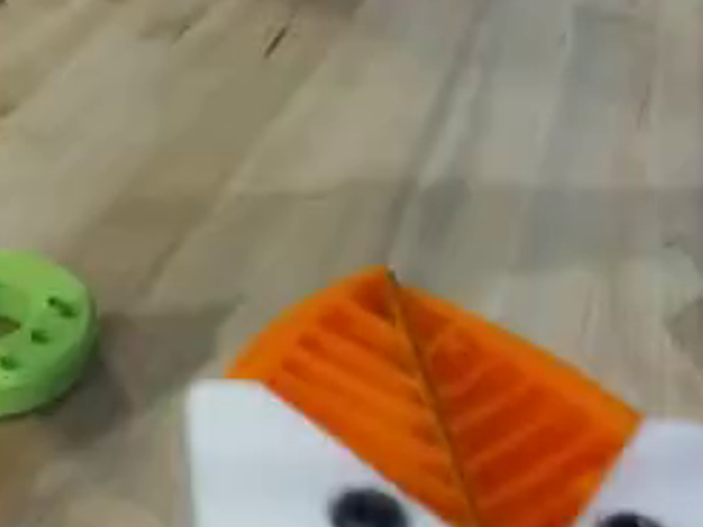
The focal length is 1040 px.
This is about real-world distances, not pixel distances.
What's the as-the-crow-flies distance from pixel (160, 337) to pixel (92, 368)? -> 3.5 centimeters
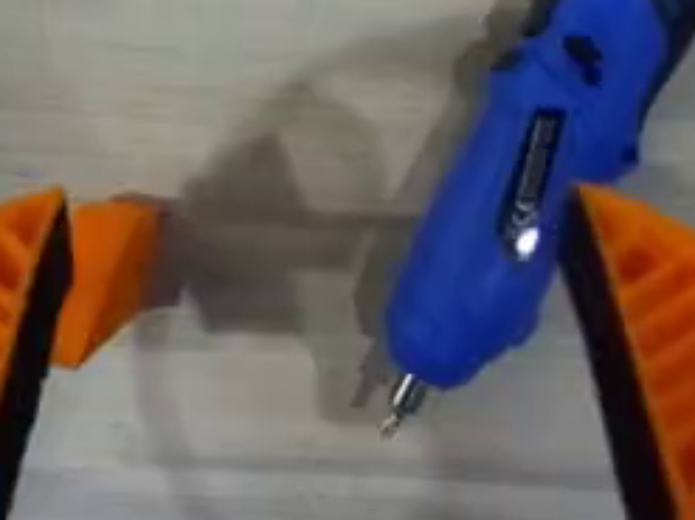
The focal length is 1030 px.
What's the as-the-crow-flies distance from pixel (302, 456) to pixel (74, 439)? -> 8.2 centimeters
